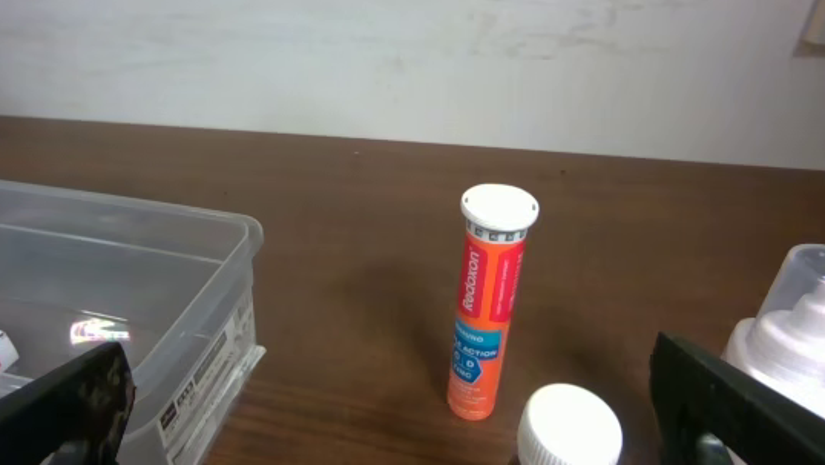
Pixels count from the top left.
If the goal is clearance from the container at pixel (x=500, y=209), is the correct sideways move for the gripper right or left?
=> left
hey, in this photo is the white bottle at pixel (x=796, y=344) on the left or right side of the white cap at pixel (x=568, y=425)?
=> right
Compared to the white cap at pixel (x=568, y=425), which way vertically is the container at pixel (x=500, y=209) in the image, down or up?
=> up
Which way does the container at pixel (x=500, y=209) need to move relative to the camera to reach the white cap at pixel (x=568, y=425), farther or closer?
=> closer
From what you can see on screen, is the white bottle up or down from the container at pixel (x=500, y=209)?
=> down
